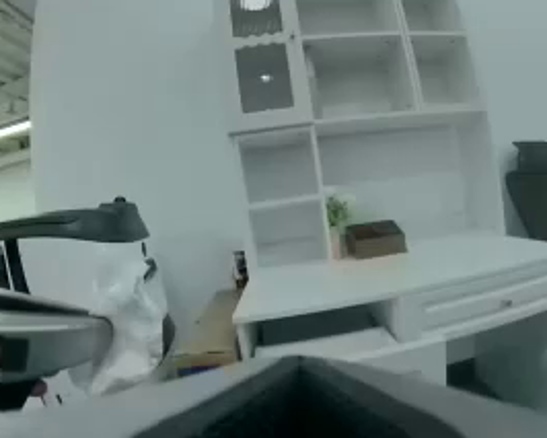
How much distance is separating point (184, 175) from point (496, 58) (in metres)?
1.583

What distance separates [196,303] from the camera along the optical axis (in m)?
1.304

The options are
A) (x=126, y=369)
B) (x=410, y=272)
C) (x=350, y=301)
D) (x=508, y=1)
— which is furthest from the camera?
(x=508, y=1)

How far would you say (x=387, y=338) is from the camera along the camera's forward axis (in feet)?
2.313

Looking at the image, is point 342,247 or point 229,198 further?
point 229,198

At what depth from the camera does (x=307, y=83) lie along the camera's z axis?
985mm

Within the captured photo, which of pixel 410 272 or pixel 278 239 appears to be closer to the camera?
pixel 410 272

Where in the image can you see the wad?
(124,299)

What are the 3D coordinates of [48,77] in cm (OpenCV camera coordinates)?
(-110.3, -66.6, 127.5)

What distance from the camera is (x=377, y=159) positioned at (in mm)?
1241

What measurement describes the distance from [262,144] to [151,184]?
0.502 m

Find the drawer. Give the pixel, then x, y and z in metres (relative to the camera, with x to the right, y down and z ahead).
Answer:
(317, 340), at (0.109, 0.314, 0.768)

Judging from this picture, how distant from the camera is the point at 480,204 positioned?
1.127 meters

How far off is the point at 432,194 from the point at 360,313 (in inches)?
25.79

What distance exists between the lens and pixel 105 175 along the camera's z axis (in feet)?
4.232

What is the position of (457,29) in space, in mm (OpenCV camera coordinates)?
(722, -767, 993)

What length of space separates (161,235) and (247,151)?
505 mm

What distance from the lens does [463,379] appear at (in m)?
1.229

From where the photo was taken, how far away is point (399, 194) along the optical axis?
1246 millimetres
